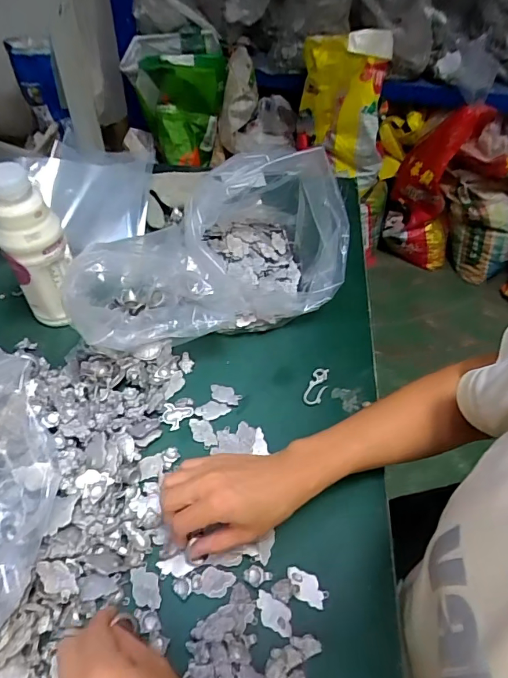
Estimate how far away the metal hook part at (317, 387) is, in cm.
51.8
